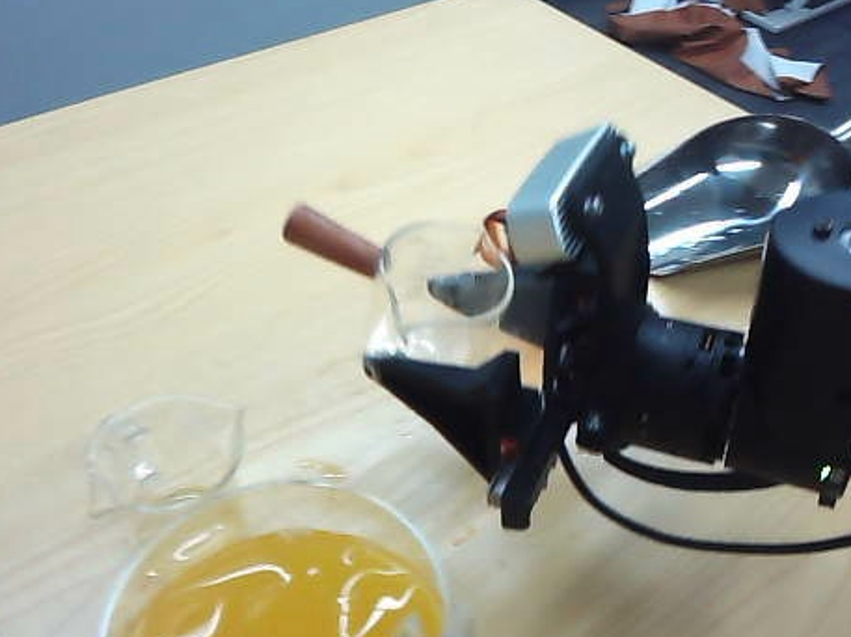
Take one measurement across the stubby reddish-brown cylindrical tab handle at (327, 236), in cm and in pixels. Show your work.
Actual size ≈ 4.2 cm
Opposite edges: (287, 219), (379, 259)
Size in pixels = √((379 - 287)² + (259 - 219)²) = 100 px
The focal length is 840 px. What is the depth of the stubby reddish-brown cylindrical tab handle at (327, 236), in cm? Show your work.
Depth = focal length × actual size / size in pixels = 840 × 4.2 / 100 = 35.3 cm
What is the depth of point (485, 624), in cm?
37.6
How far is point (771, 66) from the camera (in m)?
2.558
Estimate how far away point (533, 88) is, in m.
0.719
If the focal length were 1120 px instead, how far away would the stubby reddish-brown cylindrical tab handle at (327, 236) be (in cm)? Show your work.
Depth = focal length × actual size / size in pixels = 1120 × 4.2 / 100 = 47.0 cm
